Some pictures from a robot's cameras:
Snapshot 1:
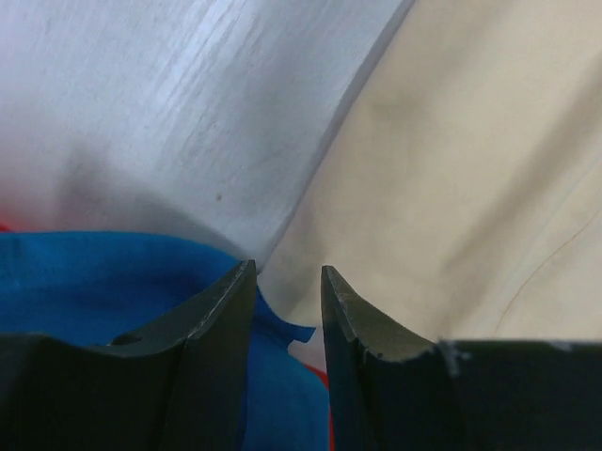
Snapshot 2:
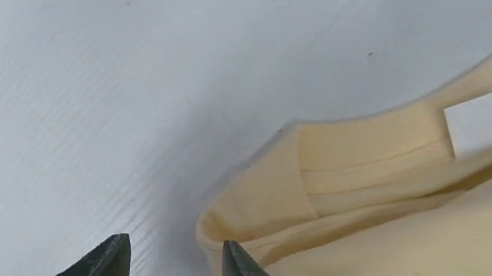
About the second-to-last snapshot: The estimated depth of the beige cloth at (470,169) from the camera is sixteen centimetres.
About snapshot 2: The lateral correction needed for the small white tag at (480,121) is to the right.
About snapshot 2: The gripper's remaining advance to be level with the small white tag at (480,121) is six centimetres.
